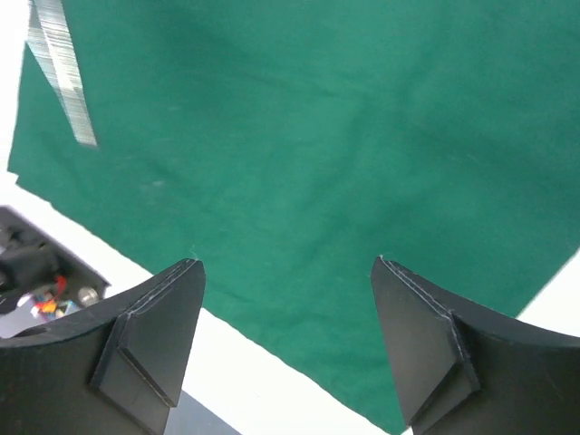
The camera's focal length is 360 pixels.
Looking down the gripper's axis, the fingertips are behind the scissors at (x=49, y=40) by 33.2 centimetres.
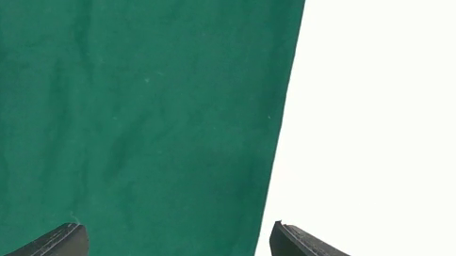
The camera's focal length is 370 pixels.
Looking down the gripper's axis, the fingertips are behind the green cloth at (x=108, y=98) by 20.2 centimetres.
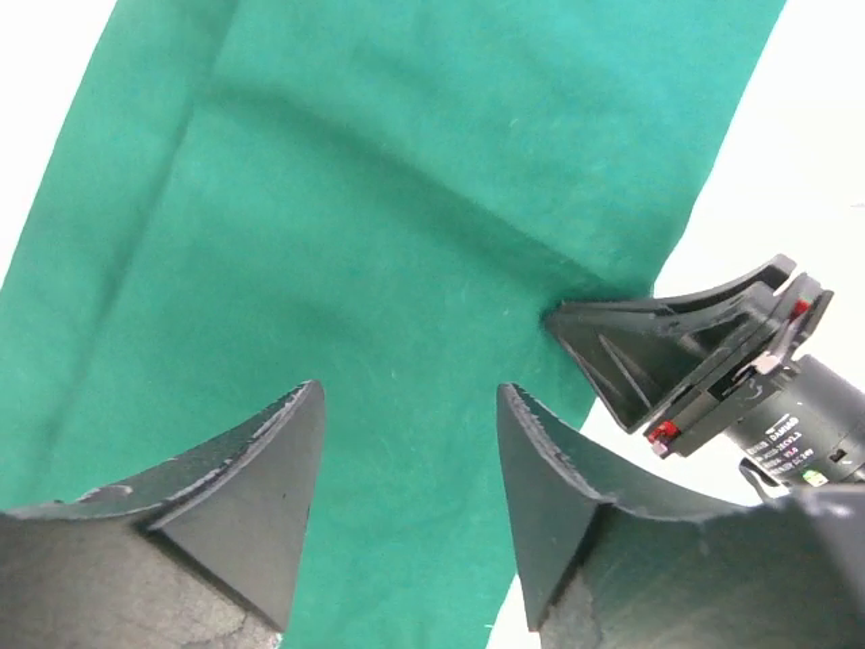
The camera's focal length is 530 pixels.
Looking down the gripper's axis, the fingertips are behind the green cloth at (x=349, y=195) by 14.3 centimetres.
